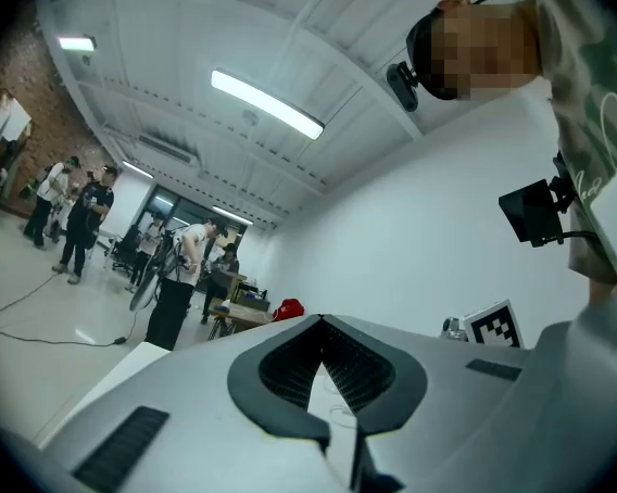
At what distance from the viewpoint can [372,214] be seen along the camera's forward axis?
149.7cm

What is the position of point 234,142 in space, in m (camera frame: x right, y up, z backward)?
(-1.108, 1.493, -2.040)

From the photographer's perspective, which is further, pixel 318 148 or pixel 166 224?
pixel 166 224

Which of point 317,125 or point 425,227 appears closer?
point 425,227

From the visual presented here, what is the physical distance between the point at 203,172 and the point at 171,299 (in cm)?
336.8

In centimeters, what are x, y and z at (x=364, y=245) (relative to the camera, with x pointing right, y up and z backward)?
(50.5, 0.2, -143.4)

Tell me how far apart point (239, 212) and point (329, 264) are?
11.867 ft

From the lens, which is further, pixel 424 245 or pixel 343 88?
pixel 343 88

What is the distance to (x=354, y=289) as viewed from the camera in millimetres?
1334

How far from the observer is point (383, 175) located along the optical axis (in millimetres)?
1531

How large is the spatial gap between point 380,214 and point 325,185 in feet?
5.19

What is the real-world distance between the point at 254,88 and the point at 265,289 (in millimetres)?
3477

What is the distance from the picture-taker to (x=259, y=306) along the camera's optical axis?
2.88 meters

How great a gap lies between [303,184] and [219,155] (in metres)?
1.79

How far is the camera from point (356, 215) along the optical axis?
1.71 metres

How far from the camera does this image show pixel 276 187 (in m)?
3.26

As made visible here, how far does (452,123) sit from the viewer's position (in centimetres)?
89.7

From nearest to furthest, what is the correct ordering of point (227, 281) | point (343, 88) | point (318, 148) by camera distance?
point (343, 88) < point (318, 148) < point (227, 281)

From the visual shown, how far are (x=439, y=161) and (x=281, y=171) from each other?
2080mm

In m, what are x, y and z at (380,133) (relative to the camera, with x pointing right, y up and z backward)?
(0.794, 1.263, -1.487)

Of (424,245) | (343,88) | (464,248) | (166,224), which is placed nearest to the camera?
(464,248)

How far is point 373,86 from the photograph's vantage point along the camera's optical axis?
0.92 meters

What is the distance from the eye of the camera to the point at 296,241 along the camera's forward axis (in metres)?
3.06
